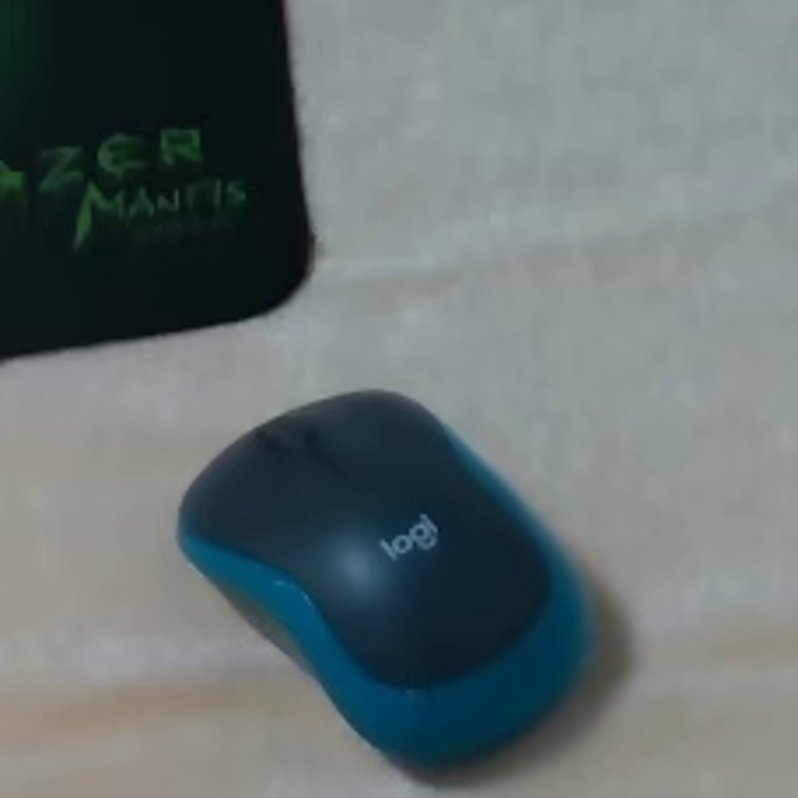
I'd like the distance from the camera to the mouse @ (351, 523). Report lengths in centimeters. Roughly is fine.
From where the picture was taken, the mouse @ (351, 523) is about 40 centimeters away.
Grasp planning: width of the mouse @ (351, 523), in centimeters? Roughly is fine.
The breadth of the mouse @ (351, 523) is about 5 centimeters.
